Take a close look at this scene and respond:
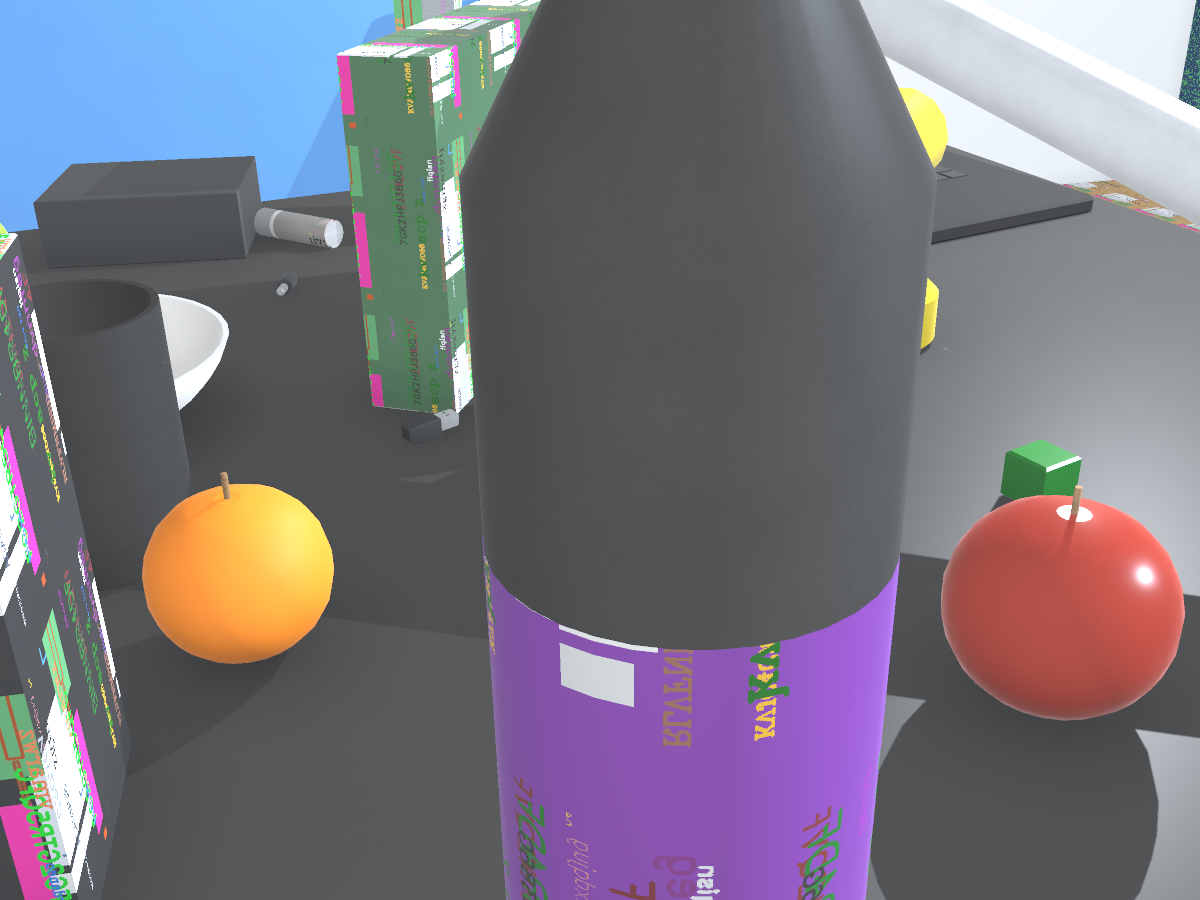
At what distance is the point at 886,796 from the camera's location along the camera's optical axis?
428 mm

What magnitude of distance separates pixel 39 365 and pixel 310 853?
6.72 inches

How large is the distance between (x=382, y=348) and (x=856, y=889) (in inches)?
18.18

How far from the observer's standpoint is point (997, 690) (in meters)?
0.447

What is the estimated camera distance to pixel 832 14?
213mm

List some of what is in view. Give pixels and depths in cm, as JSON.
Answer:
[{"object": "cube", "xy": [1039, 471], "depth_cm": 58.6}]

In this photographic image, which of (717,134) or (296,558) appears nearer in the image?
(717,134)

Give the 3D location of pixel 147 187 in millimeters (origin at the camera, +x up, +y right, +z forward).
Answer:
(189, -326, 941)

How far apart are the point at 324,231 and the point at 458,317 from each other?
30.9 centimetres

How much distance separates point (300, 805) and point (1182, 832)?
0.928ft

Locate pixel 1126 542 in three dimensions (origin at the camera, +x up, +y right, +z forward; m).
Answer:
(-0.031, 0.175, 0.433)

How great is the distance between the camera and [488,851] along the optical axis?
40.9 centimetres

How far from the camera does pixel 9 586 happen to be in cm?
33.2

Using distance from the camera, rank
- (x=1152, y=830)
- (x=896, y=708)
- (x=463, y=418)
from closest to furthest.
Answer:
(x=1152, y=830)
(x=896, y=708)
(x=463, y=418)

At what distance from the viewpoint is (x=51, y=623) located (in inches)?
14.51

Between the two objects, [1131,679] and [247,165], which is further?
[247,165]

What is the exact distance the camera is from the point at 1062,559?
42.8 centimetres

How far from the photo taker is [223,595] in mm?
464
